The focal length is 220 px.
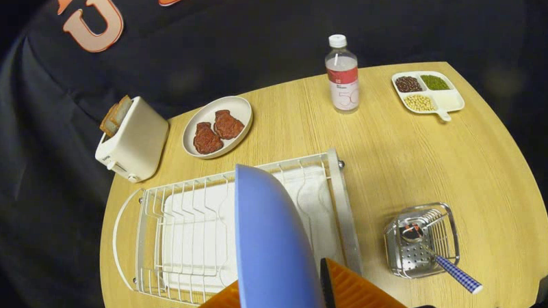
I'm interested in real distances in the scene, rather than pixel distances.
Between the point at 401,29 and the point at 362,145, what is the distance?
392mm

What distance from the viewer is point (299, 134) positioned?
447 millimetres

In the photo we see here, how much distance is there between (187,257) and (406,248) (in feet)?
1.208

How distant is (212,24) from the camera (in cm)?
46.0

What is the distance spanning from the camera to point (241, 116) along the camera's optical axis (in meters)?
0.524

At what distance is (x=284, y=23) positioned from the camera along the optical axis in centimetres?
45.6

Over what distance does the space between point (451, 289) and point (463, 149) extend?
0.285 metres

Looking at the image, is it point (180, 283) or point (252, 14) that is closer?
point (180, 283)

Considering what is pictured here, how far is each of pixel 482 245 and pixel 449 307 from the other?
124 mm

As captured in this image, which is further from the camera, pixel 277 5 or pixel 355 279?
pixel 277 5

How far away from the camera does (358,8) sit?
39.3 cm

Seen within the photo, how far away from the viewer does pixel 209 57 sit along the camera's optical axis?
552 millimetres

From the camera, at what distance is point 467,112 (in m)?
0.341

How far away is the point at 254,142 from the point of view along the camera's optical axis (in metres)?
0.474

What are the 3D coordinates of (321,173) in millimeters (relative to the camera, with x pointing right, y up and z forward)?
(79, -38, 369)

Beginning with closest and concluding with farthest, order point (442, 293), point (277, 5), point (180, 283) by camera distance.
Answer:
point (442, 293)
point (180, 283)
point (277, 5)

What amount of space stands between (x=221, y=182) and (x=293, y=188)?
0.480ft

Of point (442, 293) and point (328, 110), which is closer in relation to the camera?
point (442, 293)

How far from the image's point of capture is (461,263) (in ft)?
0.661

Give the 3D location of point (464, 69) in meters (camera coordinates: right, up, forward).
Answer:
(0.583, 0.332, 0.462)

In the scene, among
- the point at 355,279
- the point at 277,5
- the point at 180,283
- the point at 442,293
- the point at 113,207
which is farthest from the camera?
the point at 113,207

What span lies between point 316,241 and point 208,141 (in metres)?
0.343

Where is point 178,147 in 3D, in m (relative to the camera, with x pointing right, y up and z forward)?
(-0.253, 0.024, 0.555)
